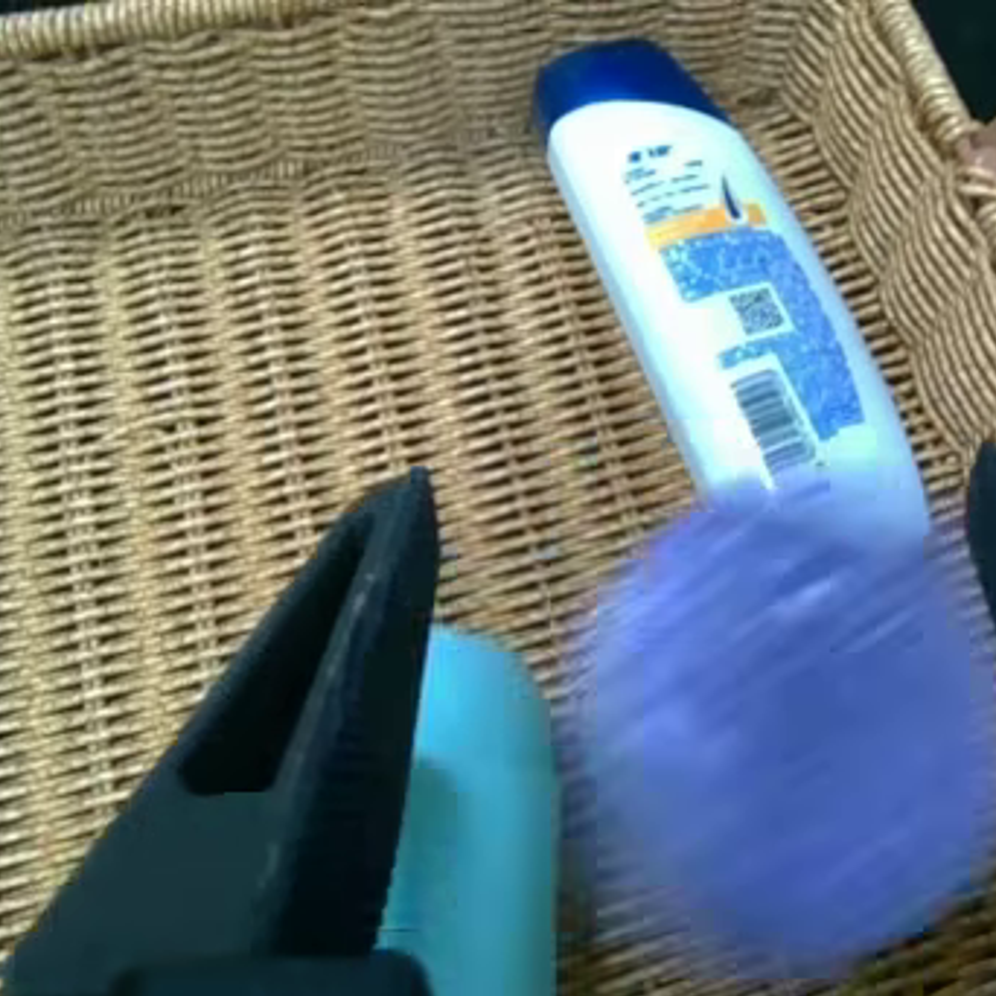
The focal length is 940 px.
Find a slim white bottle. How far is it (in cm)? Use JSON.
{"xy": [776, 403], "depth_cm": 23.3}
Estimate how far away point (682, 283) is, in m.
0.242
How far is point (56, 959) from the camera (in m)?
0.063
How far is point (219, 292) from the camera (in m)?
0.274
